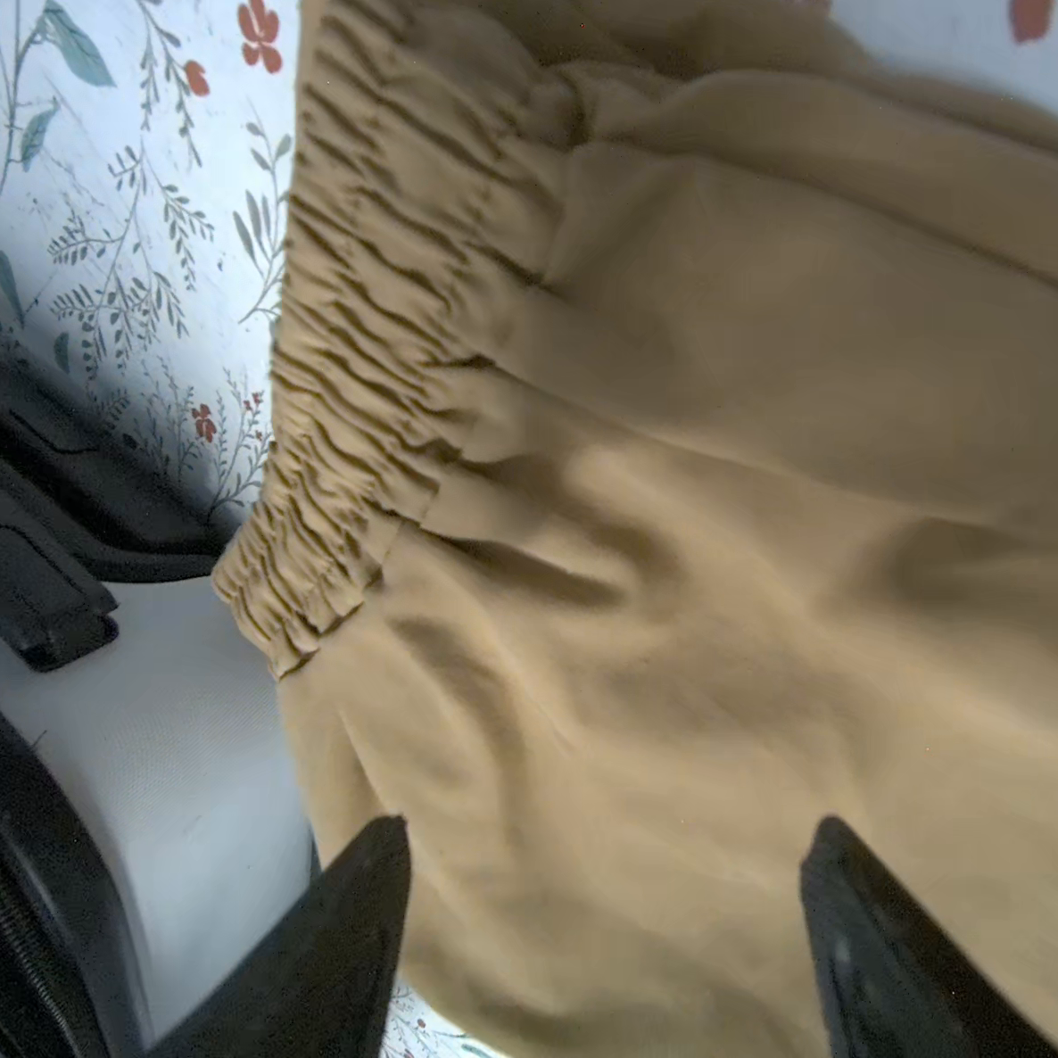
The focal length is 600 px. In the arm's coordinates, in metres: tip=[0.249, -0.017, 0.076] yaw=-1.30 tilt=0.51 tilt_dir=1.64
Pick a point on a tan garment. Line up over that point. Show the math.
Tan garment: pixel (844, 458)
Spot straight below the gripper: (684, 715)
Error right in the image ≈ 0.023 m
Error up in the image ≈ 0.053 m
Image right, in the arm's axes = (cos(yaw), sin(yaw)) = (cos(-1.30), sin(-1.30)) = (0.267, -0.964)
Image up, in the arm's axes = (-sin(yaw), cos(yaw)) = (0.964, 0.267)
Move = error right × image right + error up × image up = 0.023 × (0.267, -0.964) + 0.053 × (0.964, 0.267) = (0.057, -0.008) m
Goal = tip + move = (0.249, -0.017) + (0.057, -0.008) = (0.306, -0.025) m
Length of the move = √(0.057² + (-0.008)²) = 0.058 m
Already lined up (within 0.02 m)? 0.058 ≥ 0.02, so no
